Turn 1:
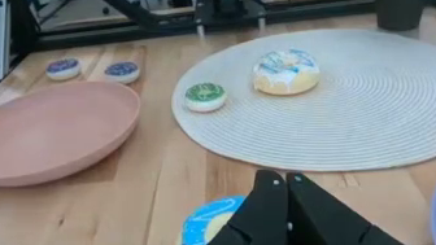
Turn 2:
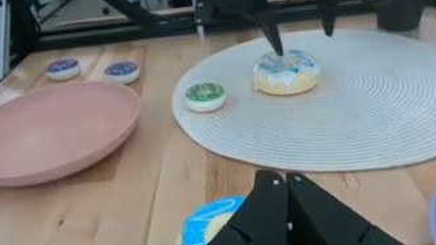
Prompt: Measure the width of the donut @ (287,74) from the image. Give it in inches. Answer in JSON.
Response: {"estimate_in": 3.1}

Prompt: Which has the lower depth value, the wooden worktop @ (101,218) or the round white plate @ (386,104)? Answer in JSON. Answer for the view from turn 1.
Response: {"estimate": "wooden worktop"}

